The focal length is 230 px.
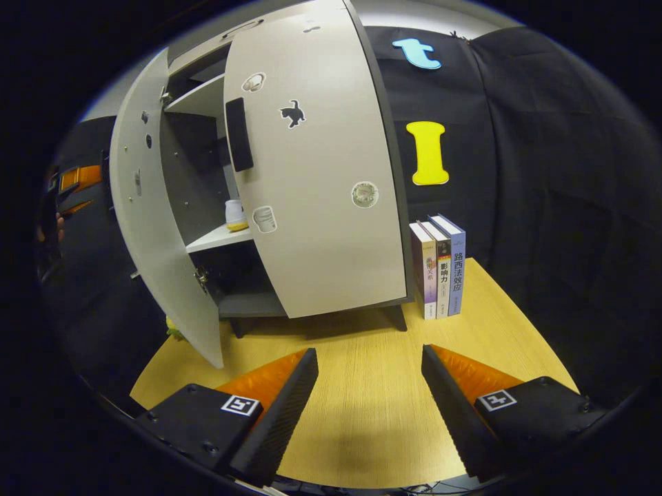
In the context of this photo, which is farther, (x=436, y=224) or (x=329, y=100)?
(x=436, y=224)

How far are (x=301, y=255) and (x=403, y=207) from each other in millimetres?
202

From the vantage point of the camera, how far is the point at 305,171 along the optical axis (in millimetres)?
322

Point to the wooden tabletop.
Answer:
(369, 427)

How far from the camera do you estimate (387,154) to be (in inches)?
12.17

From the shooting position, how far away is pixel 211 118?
0.536 meters

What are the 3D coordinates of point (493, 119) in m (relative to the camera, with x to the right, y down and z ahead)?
(0.681, -0.668, 0.597)

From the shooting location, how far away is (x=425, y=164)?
0.698 m

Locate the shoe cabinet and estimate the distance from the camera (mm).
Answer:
[280,207], 347 mm

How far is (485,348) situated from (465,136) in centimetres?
86.2

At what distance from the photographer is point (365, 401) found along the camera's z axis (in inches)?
12.68

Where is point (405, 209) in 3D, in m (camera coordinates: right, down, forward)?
(0.126, -0.076, 0.352)

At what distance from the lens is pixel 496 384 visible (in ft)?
0.202

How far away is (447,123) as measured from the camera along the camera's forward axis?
63.2 cm

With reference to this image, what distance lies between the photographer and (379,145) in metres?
0.303

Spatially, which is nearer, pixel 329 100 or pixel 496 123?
pixel 329 100

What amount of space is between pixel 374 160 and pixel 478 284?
54.8 centimetres

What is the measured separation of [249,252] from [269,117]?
23.73 inches

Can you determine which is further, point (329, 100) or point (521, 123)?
point (521, 123)
